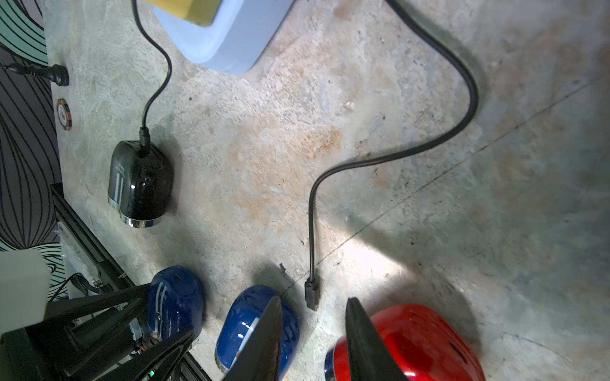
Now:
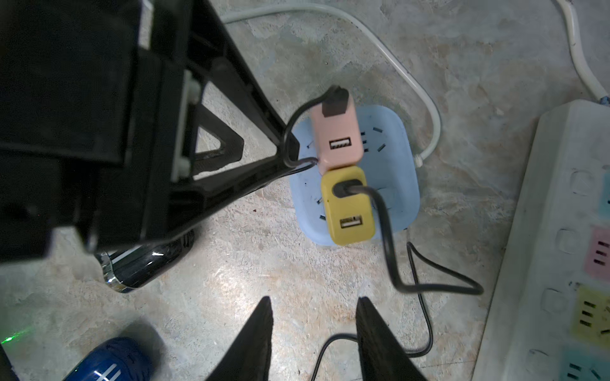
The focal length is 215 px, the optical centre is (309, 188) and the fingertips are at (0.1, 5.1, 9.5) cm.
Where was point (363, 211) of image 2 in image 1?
out of view
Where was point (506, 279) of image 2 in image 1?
out of view
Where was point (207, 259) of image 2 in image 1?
[187, 174]
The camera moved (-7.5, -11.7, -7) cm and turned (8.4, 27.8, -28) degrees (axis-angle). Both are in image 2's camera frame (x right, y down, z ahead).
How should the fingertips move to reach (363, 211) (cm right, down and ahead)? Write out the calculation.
Match in image 1: out of view, so can't triangulate
Estimated depth ≈ 11.9 cm
Right of the camera = (x - centre x) × depth / focal length = (363 - 309) × 11.9 / 215 = 3.0 cm
Down from the camera = (y - centre y) × depth / focal length = (211 - 188) × 11.9 / 215 = 1.3 cm
From the fingertips = (right, down, depth) - fingertips = (3.0, 1.3, 11.9) - (0.1, 5.1, 9.5) = (2.9, -3.8, 2.4) cm
Would closing now pinch that exact spot? no
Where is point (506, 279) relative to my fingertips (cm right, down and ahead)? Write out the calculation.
Match in image 1: out of view, so can't triangulate
Estimated depth ≈ 16.8 cm
Right of the camera ≈ 15.4 cm
Down from the camera ≈ 6.7 cm
From the fingertips = (right, down, depth) - fingertips = (15.4, 6.7, 16.8) - (0.1, 5.1, 9.5) = (15.3, 1.6, 7.3) cm
Would closing now pinch that exact spot? no
